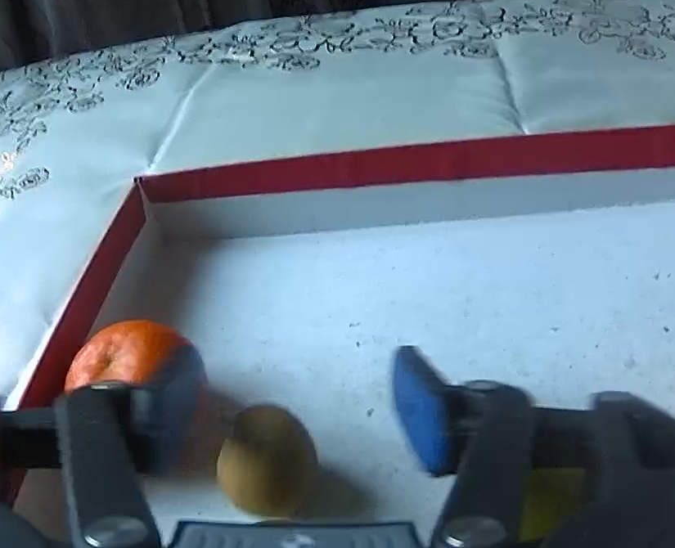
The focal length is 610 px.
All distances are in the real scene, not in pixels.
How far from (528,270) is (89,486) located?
0.182 m

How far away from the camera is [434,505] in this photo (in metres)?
0.160

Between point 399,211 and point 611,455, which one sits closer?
point 611,455

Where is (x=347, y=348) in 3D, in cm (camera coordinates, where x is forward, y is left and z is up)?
(20.5, -0.3, -2.5)

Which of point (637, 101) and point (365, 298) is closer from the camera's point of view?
point (365, 298)

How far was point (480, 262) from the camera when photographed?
226mm

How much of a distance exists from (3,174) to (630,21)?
45.9cm

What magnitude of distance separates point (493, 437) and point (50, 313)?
0.214 m

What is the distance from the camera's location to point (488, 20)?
0.418 m

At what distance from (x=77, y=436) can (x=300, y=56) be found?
14.49 inches

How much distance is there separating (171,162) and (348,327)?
16.6 centimetres

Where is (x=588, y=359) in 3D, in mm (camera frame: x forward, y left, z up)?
(187, -82, -29)

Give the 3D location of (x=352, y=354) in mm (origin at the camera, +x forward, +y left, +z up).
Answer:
(204, -5, -27)

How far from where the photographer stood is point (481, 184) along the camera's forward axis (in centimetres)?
23.7

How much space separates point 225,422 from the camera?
0.189m

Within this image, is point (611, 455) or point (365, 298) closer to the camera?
point (611, 455)

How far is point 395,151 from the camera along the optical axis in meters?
0.235

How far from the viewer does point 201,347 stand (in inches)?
8.44

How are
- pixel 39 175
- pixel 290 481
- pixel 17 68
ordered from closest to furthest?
pixel 290 481 → pixel 39 175 → pixel 17 68

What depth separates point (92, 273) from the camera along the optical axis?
206mm

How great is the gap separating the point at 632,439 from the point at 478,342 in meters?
0.119

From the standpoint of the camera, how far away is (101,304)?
0.209 meters

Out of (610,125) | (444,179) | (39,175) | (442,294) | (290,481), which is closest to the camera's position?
(290,481)
